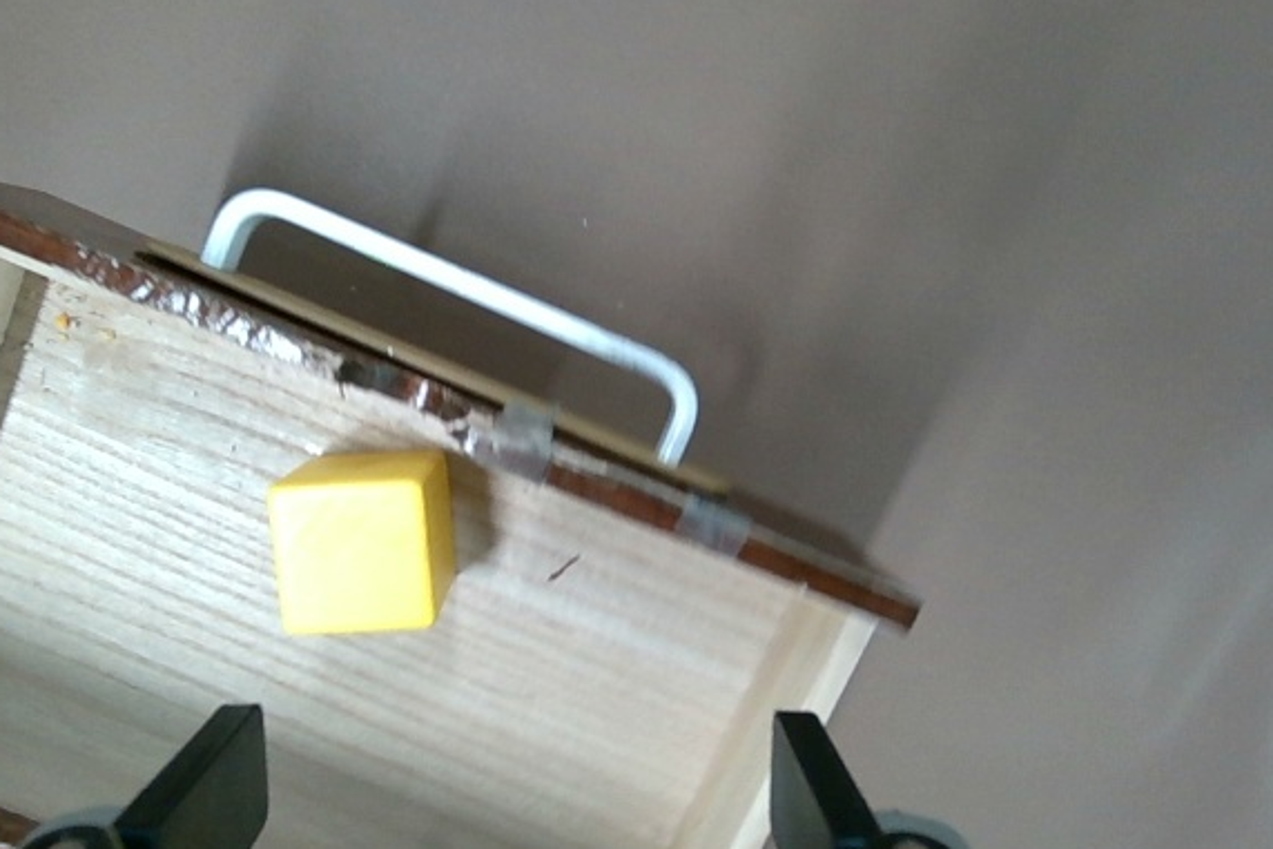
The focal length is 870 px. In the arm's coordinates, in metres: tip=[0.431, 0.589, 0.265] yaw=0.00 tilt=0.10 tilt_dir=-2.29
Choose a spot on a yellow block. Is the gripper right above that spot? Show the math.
Yellow block: at (362, 524)
Going straight down, the gripper lands at: (578, 497)
Offset right in the image ≈ -0.064 m
Offset up in the image ≈ 0.006 m (measured in the arm's xy plane; from this camera angle, the point appears below the landing spot)
Image right, in the arm's axes = (cos(yaw), sin(yaw)) = (cos(0.00), sin(0.00)) = (1.000, 0.000)
Image up, in the arm's axes = (-sin(yaw), cos(yaw)) = (0.000, 1.000)
Move = offset right × image right + offset up × image up = -0.064 × (1.000, 0.000) + 0.006 × (0.000, 1.000) = (-0.064, 0.006) m
New position = tip + move = (0.431, 0.589) + (-0.064, 0.006) = (0.367, 0.595) m
Distance to move = √((-0.064)² + 0.006²) = 0.064 m
Lined up (within 0.02 m)? 0.064 ≥ 0.02, so no
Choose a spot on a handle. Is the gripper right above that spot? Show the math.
Handle: at (248, 208)
Going straight down, the gripper lands at: (578, 497)
Offset right in the image ≈ -0.101 m
Offset up in the image ≈ 0.104 m
Image right, in the arm's axes = (cos(yaw), sin(yaw)) = (cos(0.00), sin(0.00)) = (1.000, 0.000)
Image up, in the arm's axes = (-sin(yaw), cos(yaw)) = (0.000, 1.000)
Move = offset right × image right + offset up × image up = -0.101 × (1.000, 0.000) + 0.104 × (0.000, 1.000) = (-0.101, 0.104) m
New position = tip + move = (0.431, 0.589) + (-0.101, 0.104) = (0.330, 0.693) m
Distance to move = √((-0.101)² + 0.104²) = 0.145 m
Lined up (within 0.02 m)? 0.145 ≥ 0.02, so no
